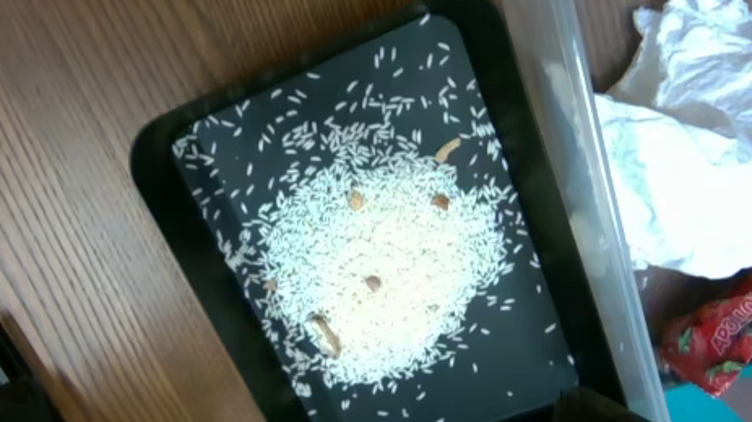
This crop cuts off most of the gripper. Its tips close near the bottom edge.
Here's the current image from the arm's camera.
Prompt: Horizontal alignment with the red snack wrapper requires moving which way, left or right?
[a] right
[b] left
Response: a

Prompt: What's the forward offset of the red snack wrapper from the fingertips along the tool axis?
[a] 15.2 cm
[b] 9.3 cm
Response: a

